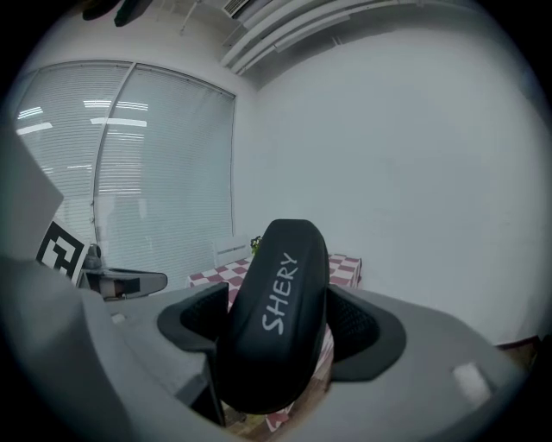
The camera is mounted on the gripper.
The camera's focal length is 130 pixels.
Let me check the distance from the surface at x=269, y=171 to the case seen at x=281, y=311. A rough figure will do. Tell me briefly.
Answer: Straight line: 1222 mm.
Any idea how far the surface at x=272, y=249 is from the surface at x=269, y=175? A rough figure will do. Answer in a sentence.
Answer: That's roughly 1163 mm.
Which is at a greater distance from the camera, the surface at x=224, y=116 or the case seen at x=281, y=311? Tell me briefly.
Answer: The surface at x=224, y=116, by depth.
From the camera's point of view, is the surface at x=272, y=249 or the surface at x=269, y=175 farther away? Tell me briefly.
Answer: the surface at x=269, y=175
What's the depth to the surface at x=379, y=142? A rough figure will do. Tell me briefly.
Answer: Maybe 601 mm.
